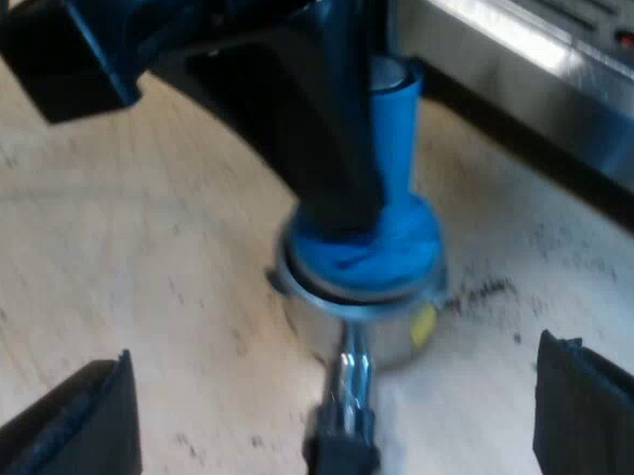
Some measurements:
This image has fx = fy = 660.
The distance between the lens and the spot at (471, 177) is 0.301 metres.
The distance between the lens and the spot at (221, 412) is 0.239 metres.
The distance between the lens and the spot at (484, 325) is 0.256 metres.
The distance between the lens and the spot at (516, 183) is 0.298 metres.
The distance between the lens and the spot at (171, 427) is 0.237 metres.
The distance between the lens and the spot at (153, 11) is 0.123 metres.
